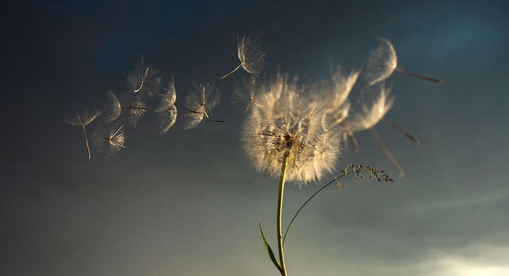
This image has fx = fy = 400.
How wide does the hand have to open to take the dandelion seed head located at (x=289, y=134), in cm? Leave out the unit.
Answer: 7.0
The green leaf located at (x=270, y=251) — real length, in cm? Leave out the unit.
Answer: 3.7
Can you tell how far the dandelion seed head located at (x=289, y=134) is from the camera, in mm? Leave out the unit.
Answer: 310
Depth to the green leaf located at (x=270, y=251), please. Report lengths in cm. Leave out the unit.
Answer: 27.5
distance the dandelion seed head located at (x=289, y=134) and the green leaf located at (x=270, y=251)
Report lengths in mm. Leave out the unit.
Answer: 89
